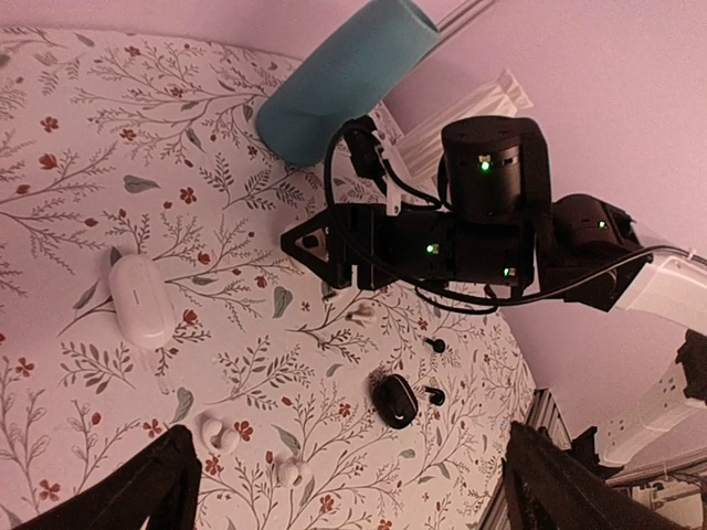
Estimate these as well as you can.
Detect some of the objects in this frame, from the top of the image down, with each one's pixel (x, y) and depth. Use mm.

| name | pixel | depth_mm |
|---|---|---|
| blue cylinder | [351, 72] | 324 |
| white computer mouse | [145, 313] | 217 |
| black earbud | [439, 346] | 454 |
| black earbud | [436, 398] | 410 |
| black computer mouse | [393, 399] | 343 |
| white earbud | [217, 438] | 233 |
| white earbud | [292, 474] | 245 |

